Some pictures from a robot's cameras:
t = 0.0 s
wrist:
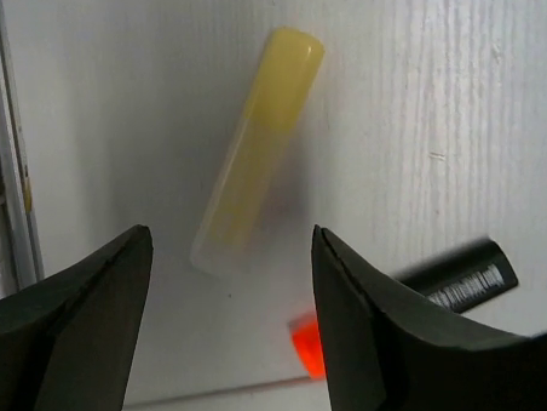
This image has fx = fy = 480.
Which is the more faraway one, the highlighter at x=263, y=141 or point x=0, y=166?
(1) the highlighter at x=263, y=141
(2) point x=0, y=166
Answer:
2
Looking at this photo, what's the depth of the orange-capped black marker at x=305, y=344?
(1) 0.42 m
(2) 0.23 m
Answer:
2
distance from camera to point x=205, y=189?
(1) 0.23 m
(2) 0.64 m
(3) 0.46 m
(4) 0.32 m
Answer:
1
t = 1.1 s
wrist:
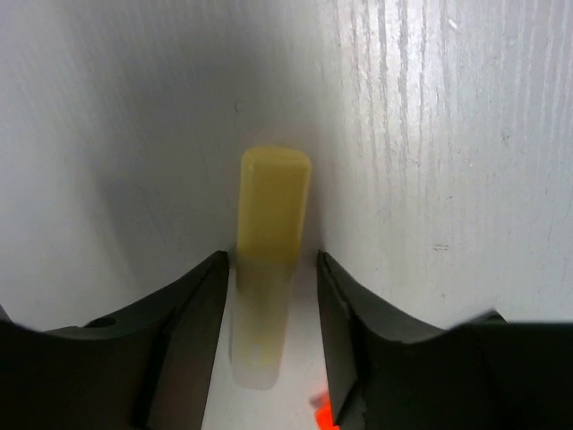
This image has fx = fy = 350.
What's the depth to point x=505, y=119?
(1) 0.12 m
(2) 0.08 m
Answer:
1
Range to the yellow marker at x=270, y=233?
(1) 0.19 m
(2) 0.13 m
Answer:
2
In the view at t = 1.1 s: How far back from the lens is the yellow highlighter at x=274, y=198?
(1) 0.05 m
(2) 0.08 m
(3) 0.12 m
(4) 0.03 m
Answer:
3
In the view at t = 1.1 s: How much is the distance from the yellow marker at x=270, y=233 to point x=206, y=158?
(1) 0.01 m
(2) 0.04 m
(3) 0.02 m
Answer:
2
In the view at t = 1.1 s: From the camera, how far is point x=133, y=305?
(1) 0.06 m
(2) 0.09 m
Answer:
2
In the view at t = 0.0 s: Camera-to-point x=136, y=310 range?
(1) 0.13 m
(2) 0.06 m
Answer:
1
